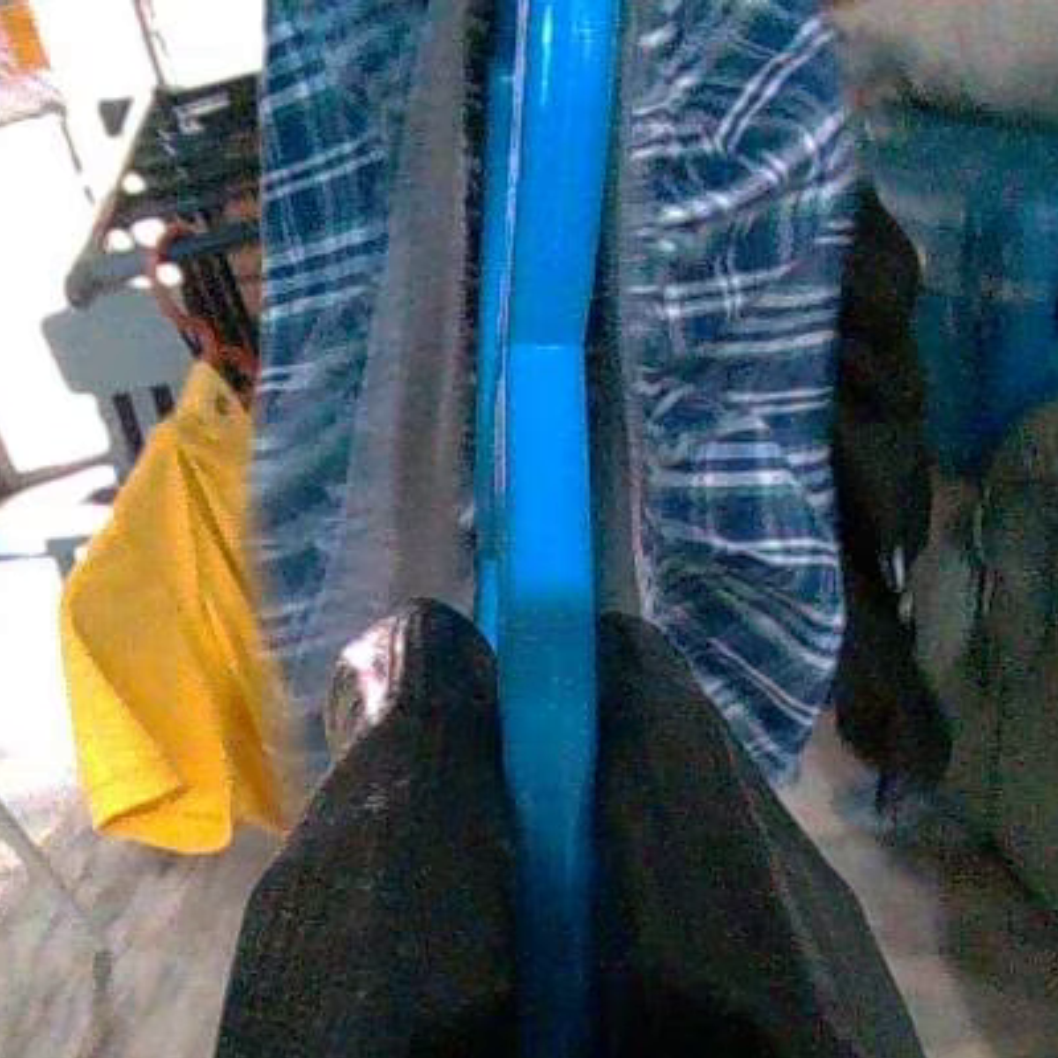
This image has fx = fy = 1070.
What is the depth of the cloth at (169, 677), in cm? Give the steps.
Physical size ≈ 24.6 cm
Endpoints: (147, 448), (186, 851)
Apparent size = √((186 − 147)² + (851 − 448)²) = 405 px
Distance = focal length × physical size / apparent size = 1070 × 24.6 / 405 = 65.0 cm
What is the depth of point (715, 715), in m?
0.078
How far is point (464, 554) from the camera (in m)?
0.132
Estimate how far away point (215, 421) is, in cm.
67.2
